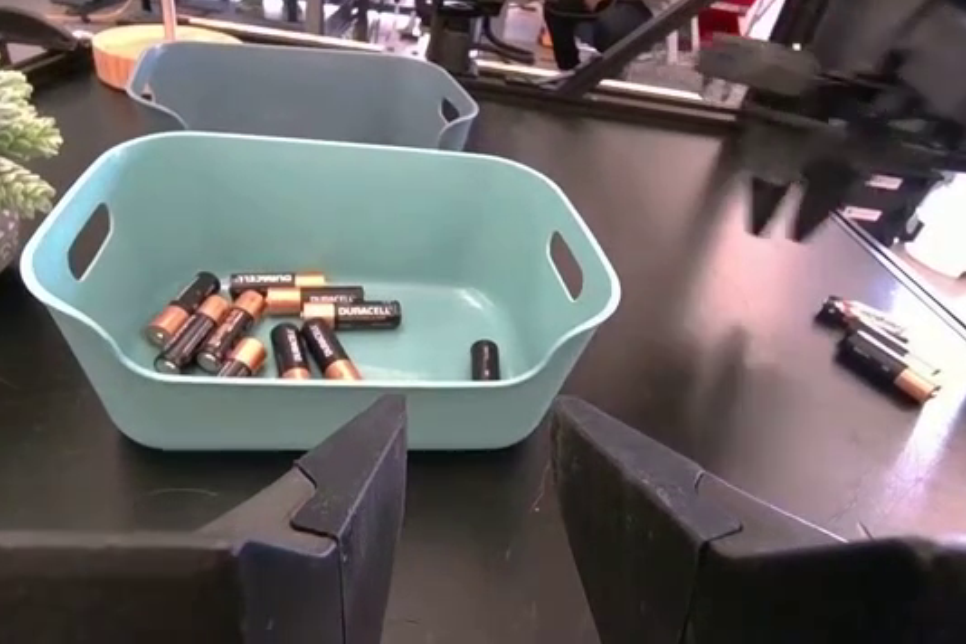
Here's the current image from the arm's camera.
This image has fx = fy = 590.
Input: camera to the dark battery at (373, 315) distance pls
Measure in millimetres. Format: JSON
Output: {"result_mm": 318}
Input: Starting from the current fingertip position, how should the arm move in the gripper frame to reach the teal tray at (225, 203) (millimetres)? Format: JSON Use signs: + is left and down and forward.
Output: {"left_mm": 121, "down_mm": -10, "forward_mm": 223}
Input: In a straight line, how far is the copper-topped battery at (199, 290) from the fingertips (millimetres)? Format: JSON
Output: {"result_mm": 251}
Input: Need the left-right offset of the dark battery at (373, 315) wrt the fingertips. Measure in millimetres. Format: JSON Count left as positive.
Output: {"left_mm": 41}
